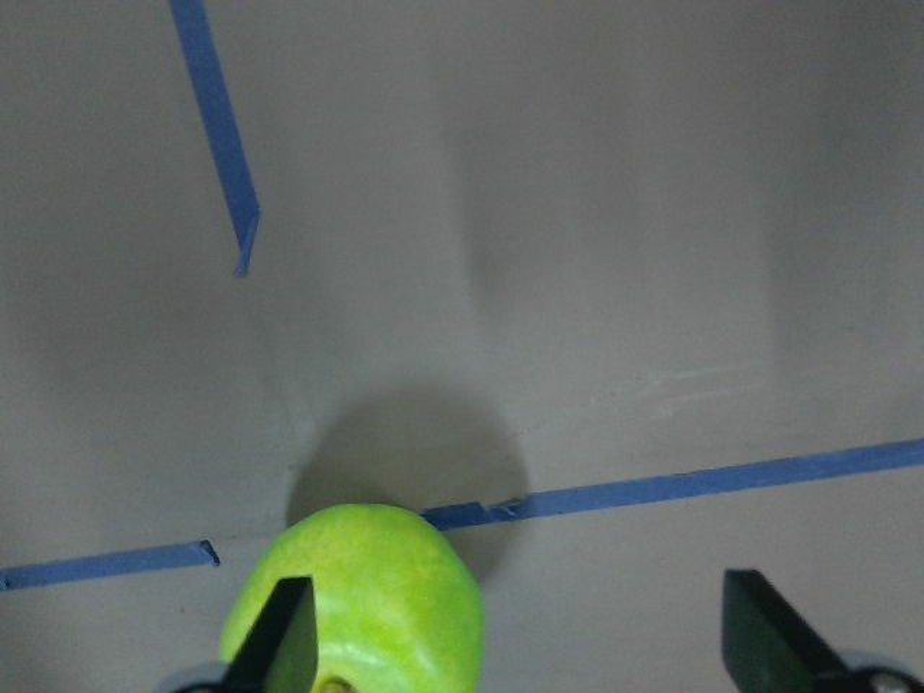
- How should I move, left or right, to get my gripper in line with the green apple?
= left
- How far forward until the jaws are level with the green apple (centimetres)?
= 2.4
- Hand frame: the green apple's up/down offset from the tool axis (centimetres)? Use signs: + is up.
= -1.7
